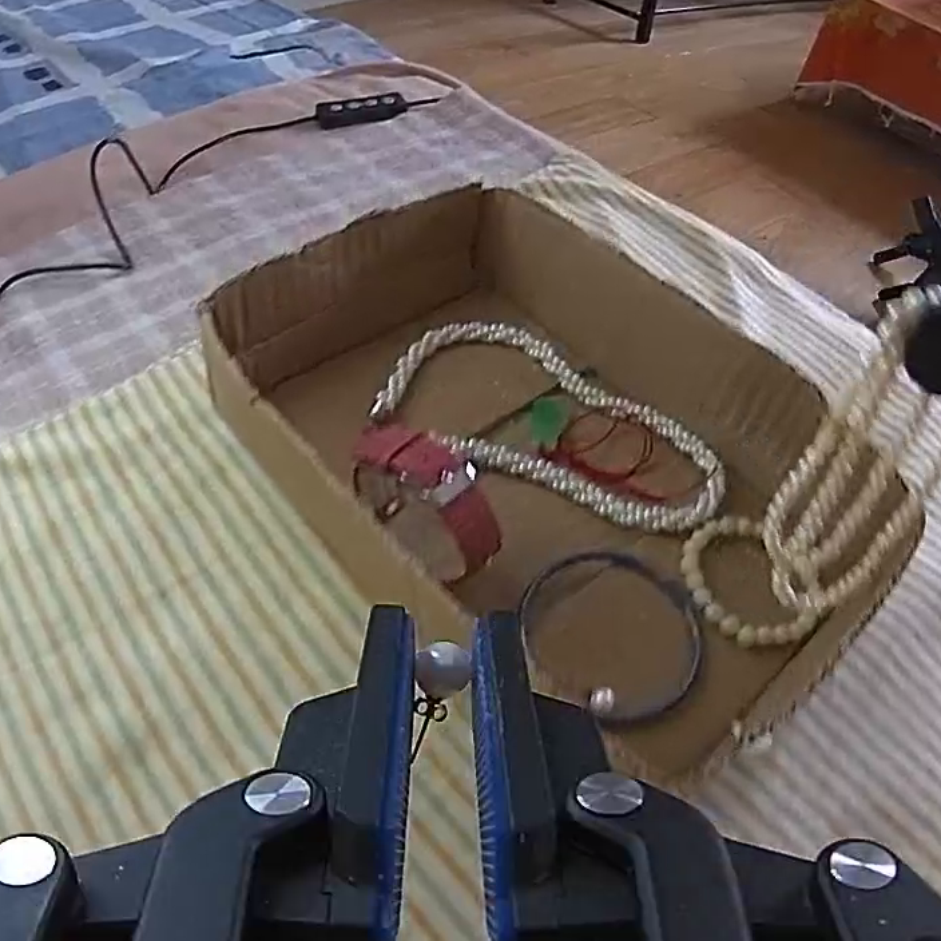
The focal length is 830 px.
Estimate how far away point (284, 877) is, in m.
0.071
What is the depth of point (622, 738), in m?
0.261
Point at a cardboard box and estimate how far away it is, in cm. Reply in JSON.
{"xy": [301, 337], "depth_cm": 36.8}
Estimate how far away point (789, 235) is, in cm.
116.0
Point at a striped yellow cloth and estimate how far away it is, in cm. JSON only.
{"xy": [79, 632], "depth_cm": 28.1}
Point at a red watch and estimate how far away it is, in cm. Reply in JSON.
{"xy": [420, 488], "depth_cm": 26.6}
